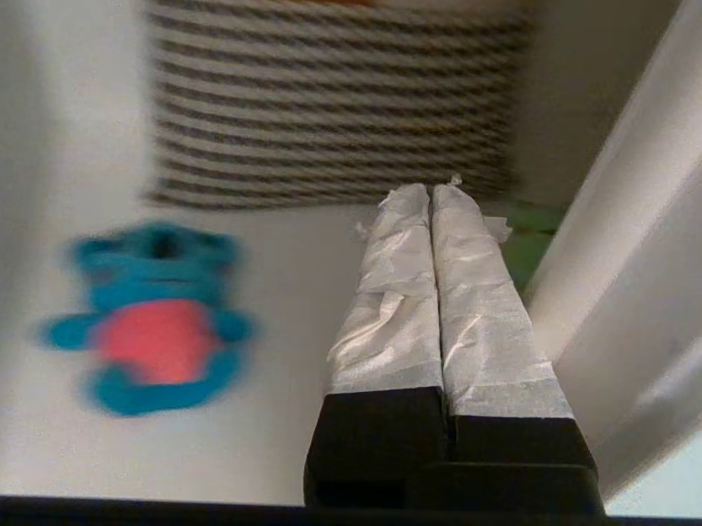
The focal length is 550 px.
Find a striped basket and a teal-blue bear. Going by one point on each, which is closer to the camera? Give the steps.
Striped basket: pixel (338, 99), depth ≈ 57.1 cm
Teal-blue bear: pixel (156, 319), depth ≈ 43.8 cm
Depths: 43.8 < 57.1
Closer to the camera: teal-blue bear
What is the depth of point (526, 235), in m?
0.549
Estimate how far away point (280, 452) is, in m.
0.421
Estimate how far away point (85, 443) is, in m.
0.405
